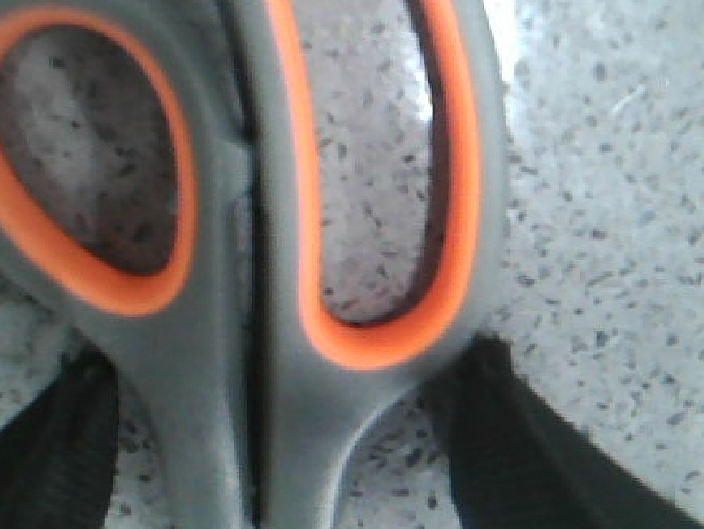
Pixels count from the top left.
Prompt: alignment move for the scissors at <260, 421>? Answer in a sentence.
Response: Shift it 0.4 cm left and 0.2 cm down.

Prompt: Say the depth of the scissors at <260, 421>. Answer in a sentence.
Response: It's about 11.8 cm away.

